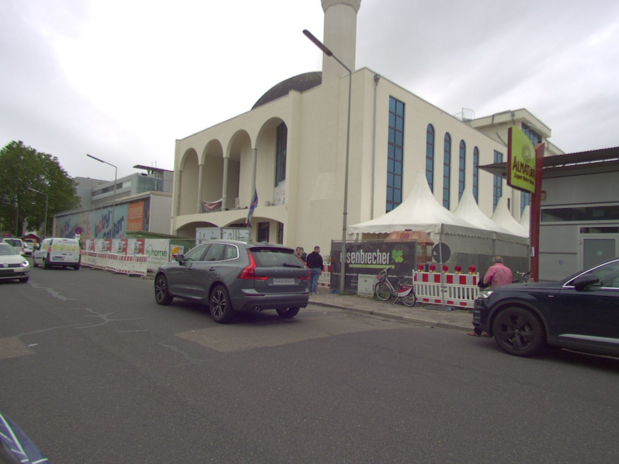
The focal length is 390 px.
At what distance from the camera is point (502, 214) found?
2581 cm

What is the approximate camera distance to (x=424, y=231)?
16.2 m

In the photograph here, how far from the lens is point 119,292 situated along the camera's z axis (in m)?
12.4

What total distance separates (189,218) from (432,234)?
1014 inches

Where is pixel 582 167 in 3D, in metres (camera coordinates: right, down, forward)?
(9.60, -2.20, 13.52)

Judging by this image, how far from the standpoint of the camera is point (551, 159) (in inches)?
530

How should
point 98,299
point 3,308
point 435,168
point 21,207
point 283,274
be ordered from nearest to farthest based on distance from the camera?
point 283,274 → point 3,308 → point 98,299 → point 435,168 → point 21,207

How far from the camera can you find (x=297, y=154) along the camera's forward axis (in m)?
25.8

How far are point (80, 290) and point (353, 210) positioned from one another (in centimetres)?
1386

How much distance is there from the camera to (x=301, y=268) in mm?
7369

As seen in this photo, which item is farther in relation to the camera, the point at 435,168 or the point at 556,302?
the point at 435,168

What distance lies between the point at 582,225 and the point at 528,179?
3.58 metres

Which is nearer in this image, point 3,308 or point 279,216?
point 3,308

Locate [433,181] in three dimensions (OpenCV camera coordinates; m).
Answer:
(8.65, -3.43, 27.13)

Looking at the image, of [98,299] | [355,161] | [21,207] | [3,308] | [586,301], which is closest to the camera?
[586,301]

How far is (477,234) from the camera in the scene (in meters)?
17.8

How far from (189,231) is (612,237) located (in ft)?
112

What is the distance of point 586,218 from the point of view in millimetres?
13349

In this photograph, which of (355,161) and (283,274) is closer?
(283,274)

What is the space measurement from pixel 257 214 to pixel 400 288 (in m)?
17.6

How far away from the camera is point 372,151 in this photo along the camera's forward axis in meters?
22.5

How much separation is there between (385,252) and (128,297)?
26.6ft

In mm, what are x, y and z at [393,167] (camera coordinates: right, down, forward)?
(5186, -3861, 23947)
